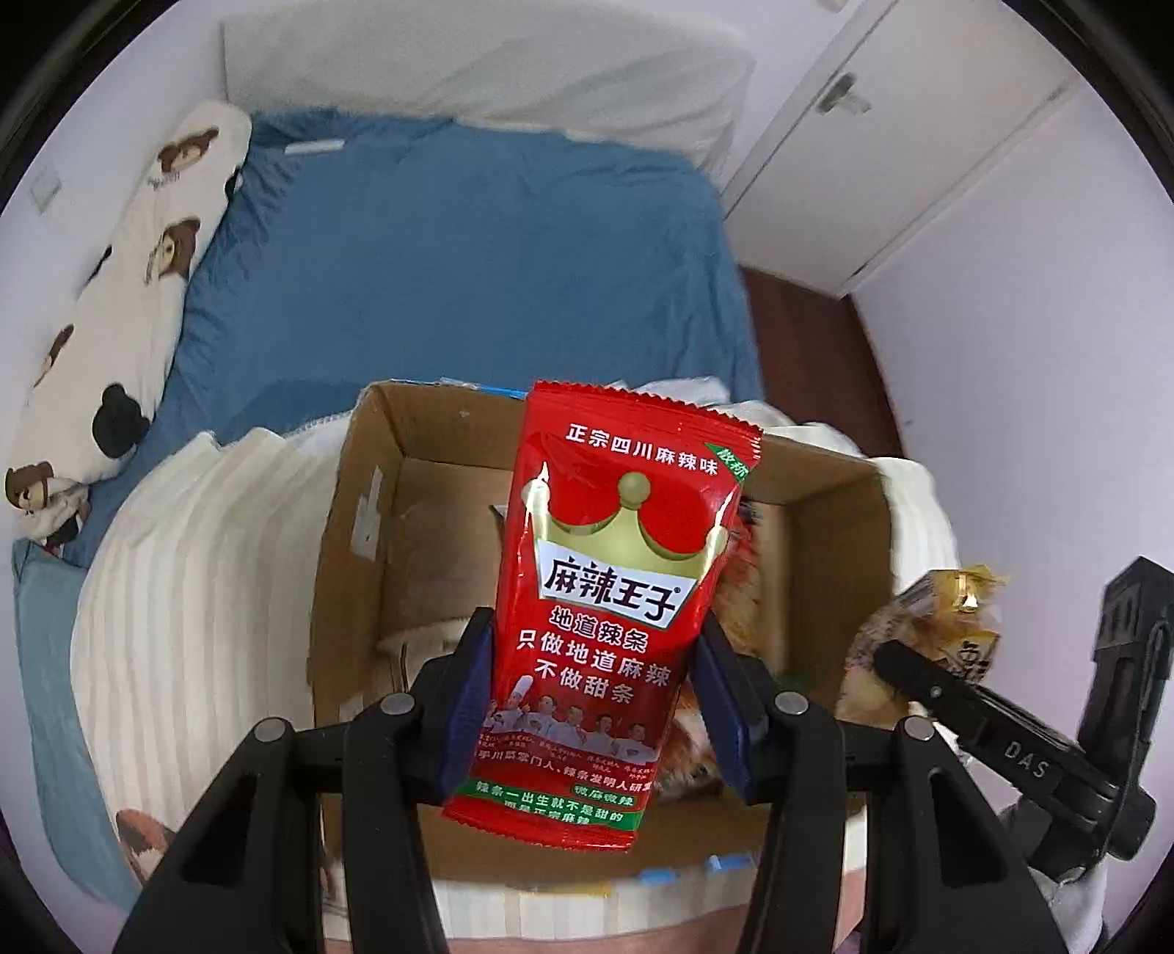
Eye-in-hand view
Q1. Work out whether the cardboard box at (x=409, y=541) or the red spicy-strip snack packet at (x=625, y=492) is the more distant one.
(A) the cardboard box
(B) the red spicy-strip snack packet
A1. A

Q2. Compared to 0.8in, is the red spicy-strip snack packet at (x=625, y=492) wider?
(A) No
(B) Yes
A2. B

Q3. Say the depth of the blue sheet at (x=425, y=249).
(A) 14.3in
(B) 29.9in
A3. B

